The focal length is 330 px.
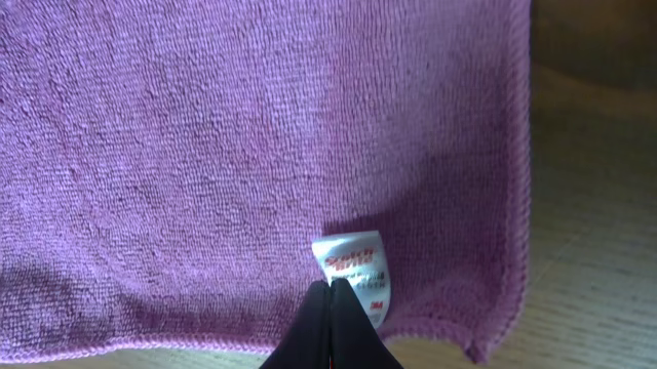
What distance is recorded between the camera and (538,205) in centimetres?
9.8

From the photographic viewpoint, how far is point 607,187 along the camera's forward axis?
9.3 cm

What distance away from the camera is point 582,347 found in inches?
4.38

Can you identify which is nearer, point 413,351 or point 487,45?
point 487,45

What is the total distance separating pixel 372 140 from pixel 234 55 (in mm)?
46

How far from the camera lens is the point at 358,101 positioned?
0.093 meters

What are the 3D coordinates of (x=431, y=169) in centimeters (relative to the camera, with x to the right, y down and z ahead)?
(3.1, -0.4, 9.6)

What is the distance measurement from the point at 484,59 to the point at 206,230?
9.8 cm

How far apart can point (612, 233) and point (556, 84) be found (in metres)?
0.048

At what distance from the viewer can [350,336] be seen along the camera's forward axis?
62 millimetres

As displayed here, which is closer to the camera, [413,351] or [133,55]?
[133,55]

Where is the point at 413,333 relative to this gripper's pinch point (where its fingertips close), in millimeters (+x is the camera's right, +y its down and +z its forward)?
(27, 12, 7)

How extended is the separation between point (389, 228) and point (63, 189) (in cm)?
11.3

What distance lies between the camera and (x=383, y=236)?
10.4 centimetres

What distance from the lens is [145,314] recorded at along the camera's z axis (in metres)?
0.125

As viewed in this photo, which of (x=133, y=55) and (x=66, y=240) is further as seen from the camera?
(x=66, y=240)

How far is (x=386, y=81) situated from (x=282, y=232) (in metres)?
0.056

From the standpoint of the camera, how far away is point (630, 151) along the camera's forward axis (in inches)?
3.51

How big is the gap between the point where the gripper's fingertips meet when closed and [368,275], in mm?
19

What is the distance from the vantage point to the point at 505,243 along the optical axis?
9.6 cm

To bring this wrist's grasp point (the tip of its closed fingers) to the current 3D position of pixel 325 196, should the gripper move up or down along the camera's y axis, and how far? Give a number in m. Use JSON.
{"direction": "up", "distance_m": 0.031}

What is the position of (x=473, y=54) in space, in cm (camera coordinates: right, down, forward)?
(3.8, -3.3, 8.6)

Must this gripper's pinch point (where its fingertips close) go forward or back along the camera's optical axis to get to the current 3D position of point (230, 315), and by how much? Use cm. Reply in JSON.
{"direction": "forward", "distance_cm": 2.6}

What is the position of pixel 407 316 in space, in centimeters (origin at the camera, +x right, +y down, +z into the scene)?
(2.6, 4.2, 10.5)

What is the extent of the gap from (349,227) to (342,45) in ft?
0.175
